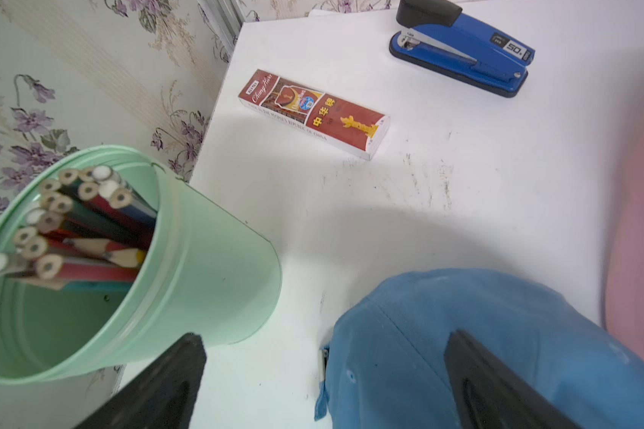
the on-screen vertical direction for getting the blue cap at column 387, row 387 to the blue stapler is up
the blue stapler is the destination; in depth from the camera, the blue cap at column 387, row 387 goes farther
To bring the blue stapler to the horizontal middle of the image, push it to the left.
